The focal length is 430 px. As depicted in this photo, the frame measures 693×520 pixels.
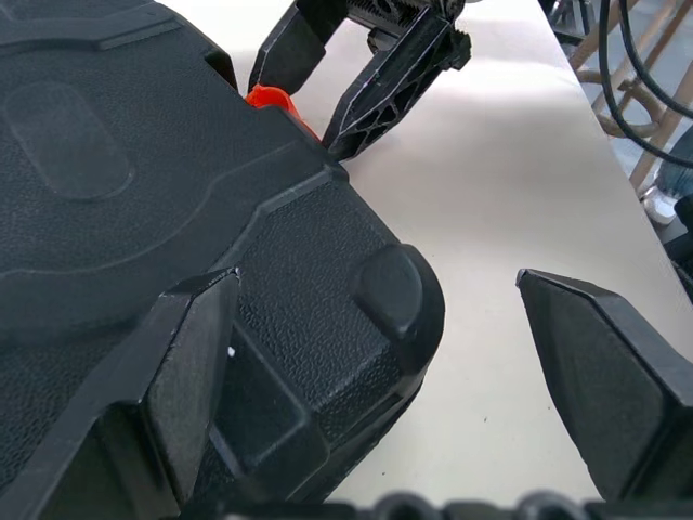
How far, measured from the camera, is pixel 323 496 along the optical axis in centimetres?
11.8

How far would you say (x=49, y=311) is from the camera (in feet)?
0.332

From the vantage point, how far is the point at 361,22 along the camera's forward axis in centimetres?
20.1

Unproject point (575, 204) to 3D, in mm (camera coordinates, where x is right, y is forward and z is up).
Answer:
(119, 222, 30)

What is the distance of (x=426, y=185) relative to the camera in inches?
8.39

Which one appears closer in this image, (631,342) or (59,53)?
(631,342)

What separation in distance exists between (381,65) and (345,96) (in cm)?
1.8

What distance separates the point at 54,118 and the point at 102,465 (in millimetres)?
124

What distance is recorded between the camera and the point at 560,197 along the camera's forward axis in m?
0.223

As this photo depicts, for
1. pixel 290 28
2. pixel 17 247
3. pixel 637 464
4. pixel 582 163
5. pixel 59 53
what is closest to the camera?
pixel 637 464

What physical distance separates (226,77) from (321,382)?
13.8cm

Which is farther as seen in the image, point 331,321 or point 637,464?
point 331,321

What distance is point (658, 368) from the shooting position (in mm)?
62

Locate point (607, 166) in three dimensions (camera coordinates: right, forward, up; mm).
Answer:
(149, 242, 55)

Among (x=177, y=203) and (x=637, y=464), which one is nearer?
(x=637, y=464)

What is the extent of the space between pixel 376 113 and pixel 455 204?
63 mm

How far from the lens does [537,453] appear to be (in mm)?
147

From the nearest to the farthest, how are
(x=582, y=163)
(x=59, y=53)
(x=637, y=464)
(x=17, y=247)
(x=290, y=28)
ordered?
(x=637, y=464) < (x=17, y=247) < (x=59, y=53) < (x=290, y=28) < (x=582, y=163)

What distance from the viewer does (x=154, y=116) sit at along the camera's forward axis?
0.145 metres

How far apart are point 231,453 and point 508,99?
25.9cm

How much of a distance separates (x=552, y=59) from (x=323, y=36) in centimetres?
18.9

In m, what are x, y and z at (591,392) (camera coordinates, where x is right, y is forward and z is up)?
(0.043, 0.075, -0.023)

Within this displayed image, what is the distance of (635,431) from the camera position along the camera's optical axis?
65mm
